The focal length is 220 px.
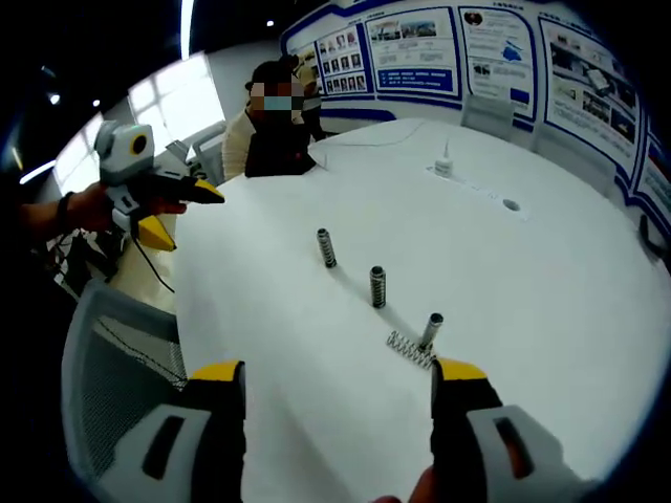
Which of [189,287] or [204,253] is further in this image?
[204,253]

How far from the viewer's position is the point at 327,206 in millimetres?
398

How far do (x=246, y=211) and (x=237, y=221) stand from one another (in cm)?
3.6

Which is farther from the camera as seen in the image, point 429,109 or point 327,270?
point 429,109

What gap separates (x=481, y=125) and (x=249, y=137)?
1.698 metres

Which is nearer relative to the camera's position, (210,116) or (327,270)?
(327,270)

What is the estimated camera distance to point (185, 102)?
2500 millimetres

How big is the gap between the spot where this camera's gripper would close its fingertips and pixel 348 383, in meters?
0.079

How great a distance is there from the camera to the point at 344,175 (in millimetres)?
485

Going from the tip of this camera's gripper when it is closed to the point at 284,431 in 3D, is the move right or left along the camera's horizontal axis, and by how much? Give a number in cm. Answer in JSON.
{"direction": "left", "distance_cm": 5.5}

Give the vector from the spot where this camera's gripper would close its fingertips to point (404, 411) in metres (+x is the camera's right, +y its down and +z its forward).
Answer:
(0.053, 0.072, 0.029)

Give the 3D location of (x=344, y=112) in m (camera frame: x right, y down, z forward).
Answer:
(0.078, -2.281, 2.876)

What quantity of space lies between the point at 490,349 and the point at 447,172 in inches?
14.54

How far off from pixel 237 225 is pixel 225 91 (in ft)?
14.501

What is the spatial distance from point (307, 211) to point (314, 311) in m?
0.215

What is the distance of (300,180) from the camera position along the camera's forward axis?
504 millimetres

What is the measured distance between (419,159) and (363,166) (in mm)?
151

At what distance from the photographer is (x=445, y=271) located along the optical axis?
0.832ft

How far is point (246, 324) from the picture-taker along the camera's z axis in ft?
0.804

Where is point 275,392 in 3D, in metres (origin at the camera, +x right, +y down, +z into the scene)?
(-0.063, 0.132, 0.183)

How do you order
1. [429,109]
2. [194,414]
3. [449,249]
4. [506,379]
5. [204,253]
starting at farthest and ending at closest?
1. [429,109]
2. [204,253]
3. [449,249]
4. [506,379]
5. [194,414]

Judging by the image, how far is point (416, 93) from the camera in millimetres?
1782

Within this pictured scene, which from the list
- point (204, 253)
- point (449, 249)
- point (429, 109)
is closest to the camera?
point (449, 249)

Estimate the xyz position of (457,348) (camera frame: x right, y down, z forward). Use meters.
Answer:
(0.118, 0.089, 0.185)

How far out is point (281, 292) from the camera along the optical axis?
0.273 metres

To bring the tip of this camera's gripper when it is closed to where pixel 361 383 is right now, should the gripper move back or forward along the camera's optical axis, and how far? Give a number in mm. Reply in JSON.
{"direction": "forward", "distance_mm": 55}

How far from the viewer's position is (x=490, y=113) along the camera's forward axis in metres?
1.153
